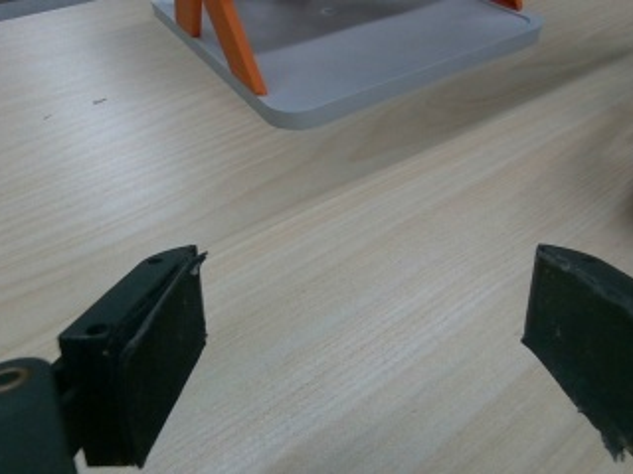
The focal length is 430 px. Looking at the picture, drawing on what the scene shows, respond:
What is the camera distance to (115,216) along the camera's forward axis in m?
0.205

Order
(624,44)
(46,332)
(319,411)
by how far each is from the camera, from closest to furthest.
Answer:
(319,411)
(46,332)
(624,44)

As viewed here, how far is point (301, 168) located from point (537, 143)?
13.4 centimetres

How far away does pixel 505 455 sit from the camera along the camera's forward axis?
0.414ft

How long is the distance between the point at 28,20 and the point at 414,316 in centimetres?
41.6

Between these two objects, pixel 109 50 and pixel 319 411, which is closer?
pixel 319 411

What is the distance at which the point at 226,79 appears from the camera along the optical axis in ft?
0.948

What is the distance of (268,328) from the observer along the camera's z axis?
0.524 ft

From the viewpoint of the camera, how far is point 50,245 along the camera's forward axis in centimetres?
19.2

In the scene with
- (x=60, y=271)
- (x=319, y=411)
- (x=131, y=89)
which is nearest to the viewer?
(x=319, y=411)

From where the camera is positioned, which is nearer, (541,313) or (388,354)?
(541,313)

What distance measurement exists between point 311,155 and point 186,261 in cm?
15.3

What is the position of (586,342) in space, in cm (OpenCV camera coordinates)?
(4.2, 1.7, 6.5)

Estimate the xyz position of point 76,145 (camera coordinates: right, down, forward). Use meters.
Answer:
(-0.135, -0.052, 0.246)

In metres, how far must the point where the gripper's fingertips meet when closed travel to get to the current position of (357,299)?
0.057

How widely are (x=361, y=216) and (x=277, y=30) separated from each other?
208mm

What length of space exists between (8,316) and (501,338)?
184 mm

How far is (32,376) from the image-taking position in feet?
0.204

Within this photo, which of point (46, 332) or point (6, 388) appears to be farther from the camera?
point (46, 332)

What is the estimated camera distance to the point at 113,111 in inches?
10.67

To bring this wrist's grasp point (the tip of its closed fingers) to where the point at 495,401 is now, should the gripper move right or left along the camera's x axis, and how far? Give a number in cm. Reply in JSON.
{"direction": "right", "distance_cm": 4.5}

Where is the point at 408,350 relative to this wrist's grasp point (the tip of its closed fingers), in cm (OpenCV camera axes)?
(1.9, 3.3, 3.9)

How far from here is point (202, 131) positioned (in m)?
0.252

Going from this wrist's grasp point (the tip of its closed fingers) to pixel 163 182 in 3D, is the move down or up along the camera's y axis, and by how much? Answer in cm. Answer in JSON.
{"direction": "up", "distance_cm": 3.5}

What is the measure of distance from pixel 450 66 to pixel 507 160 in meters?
0.101

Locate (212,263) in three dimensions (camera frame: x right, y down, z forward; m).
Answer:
(-0.043, 0.011, 0.182)

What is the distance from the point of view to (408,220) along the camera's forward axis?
197 millimetres
